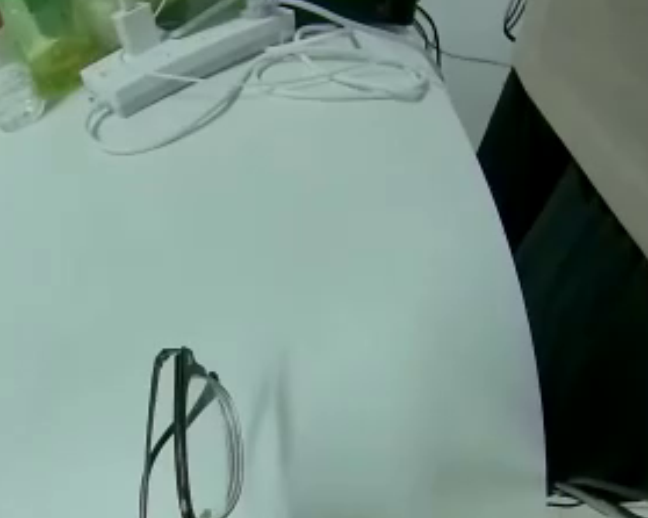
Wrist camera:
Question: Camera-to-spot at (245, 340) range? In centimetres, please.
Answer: ~19.8 centimetres.

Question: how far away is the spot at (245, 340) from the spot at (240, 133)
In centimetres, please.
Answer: ~19.8 centimetres.

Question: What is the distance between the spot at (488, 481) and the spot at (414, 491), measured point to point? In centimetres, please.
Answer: ~4.5 centimetres.

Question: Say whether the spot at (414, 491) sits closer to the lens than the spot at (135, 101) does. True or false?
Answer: True.

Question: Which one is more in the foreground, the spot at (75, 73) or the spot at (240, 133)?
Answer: The spot at (240, 133).

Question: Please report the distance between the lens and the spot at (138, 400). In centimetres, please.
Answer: ~16.5 centimetres.

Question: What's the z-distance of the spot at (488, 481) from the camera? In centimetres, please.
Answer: ~17.3 centimetres.

